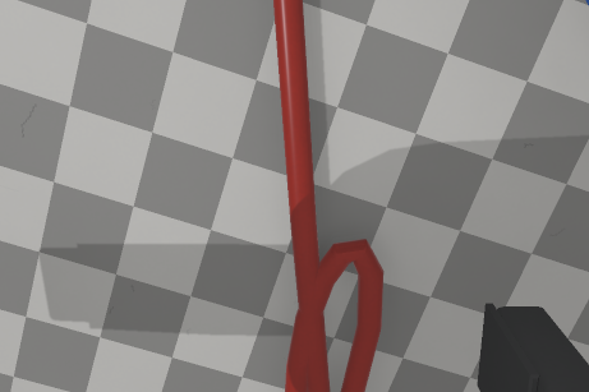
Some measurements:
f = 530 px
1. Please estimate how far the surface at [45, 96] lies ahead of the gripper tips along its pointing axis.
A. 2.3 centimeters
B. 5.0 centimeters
A
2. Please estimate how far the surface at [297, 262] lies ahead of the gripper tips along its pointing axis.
1.8 centimeters
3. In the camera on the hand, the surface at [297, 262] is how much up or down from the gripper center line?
up 0.8 centimeters
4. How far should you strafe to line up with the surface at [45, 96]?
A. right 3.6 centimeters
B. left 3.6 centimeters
B
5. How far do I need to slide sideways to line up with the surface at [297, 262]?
right 1.6 centimeters
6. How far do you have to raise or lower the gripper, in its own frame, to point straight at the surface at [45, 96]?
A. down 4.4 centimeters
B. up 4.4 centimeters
B
